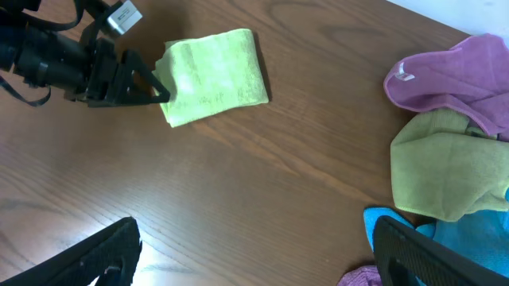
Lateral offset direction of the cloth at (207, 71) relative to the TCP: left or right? left
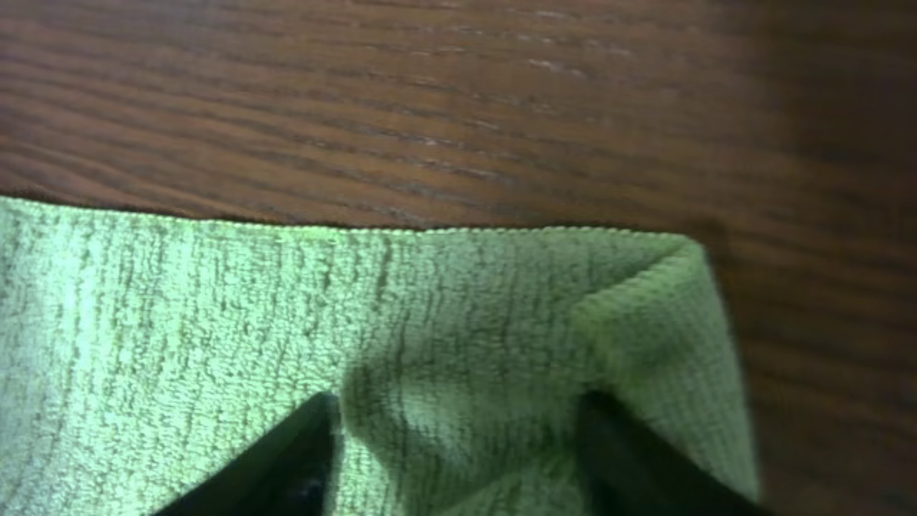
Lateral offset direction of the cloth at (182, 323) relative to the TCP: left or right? left
